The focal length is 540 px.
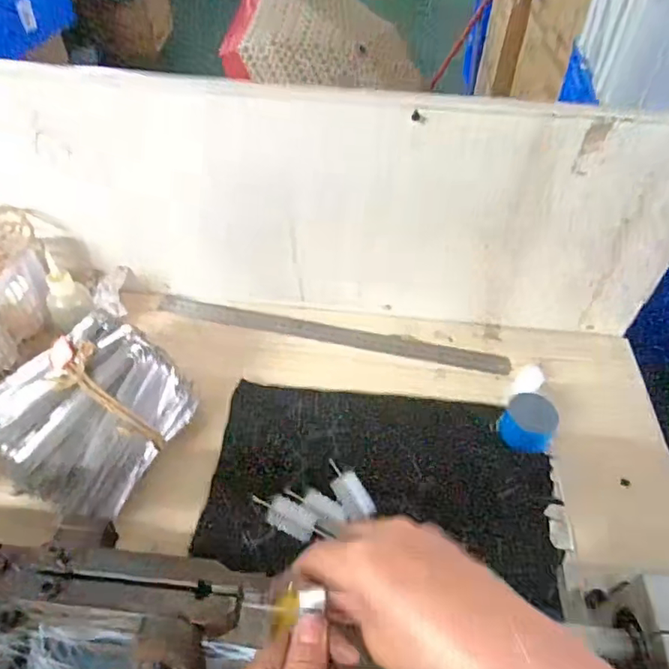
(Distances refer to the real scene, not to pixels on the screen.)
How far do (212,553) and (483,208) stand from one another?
41.3cm

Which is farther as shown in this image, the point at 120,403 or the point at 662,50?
the point at 662,50

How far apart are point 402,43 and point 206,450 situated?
2.027m

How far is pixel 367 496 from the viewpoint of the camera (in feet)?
1.586

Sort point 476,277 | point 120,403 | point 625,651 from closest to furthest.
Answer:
point 625,651
point 120,403
point 476,277

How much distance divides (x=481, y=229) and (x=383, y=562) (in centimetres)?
40.4

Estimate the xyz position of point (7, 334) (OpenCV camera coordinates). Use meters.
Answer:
(-0.342, 0.000, 0.566)

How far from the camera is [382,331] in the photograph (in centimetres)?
65.8

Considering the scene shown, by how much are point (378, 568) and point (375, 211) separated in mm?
384

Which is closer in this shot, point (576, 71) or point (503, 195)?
point (503, 195)

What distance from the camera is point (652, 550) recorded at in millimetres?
488

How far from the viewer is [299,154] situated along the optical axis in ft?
1.729

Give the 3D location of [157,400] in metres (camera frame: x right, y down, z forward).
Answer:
(-0.156, 0.058, 0.477)

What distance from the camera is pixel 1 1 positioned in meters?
2.127

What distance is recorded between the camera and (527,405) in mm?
526

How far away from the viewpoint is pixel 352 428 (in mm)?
549

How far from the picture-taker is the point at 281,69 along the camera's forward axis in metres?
1.998

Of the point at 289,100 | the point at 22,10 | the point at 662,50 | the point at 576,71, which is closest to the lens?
the point at 289,100

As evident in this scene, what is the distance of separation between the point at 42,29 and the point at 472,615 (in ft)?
9.320

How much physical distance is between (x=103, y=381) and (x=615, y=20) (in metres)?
1.204

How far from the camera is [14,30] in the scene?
2.170 m

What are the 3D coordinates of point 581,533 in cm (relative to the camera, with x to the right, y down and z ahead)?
(23.4, 18.8, 51.2)
